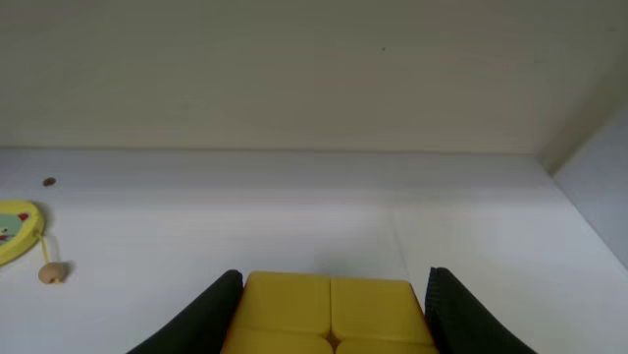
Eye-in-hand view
Quick one: depth of the rattle seen at (15, 231) in centimetres? Format: JSON
Answer:
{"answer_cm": 20.2}
What is the depth value of point (24, 53) in centimetres? Format: JSON
Answer:
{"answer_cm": 20.8}
How far is point (501, 213) located from the rattle seen at (15, 231) in centimetres? Format: JSON
Answer:
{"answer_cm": 35.6}
Which is closest to the camera between point (275, 282) and point (107, 104)? Format: JSON
Answer:
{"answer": "point (275, 282)"}
Give me the range from the camera to point (421, 201). Use centimetres. Format: JSON
Answer:
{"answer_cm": 27.3}
Along the viewing direction, how far away is point (501, 213) in centimetres? Format: JSON
Answer:
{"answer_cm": 27.2}
